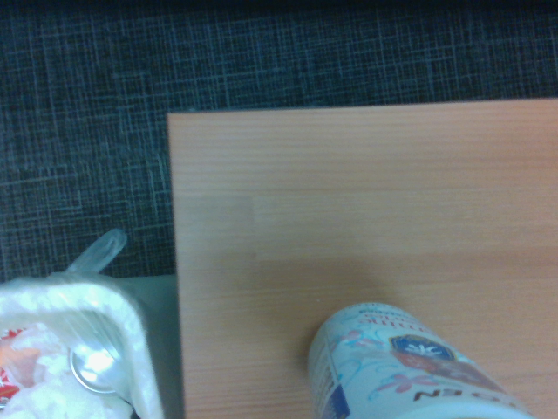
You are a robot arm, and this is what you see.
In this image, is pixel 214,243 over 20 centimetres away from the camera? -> Yes
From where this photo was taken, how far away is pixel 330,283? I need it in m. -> 0.247 metres
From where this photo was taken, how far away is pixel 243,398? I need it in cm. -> 24.6 centimetres
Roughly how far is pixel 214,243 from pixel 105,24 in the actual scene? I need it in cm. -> 54.1 centimetres
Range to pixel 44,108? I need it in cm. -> 68.4 centimetres
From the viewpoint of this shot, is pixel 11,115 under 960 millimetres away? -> Yes
